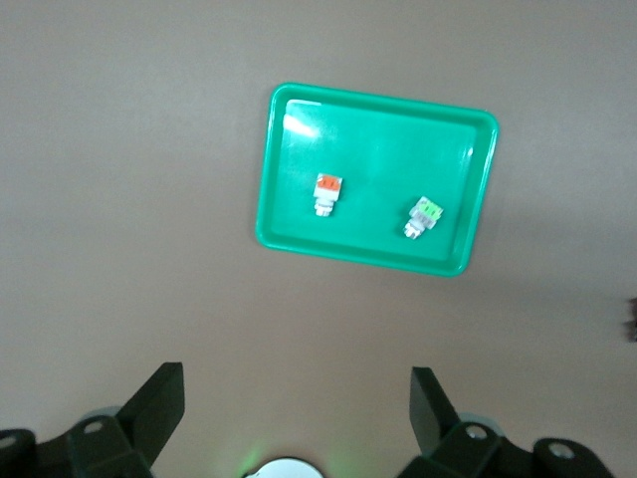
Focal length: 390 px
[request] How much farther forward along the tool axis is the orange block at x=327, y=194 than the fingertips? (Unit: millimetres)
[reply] Roughly 432 millimetres
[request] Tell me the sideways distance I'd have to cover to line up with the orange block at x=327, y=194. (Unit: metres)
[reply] Right 0.019 metres
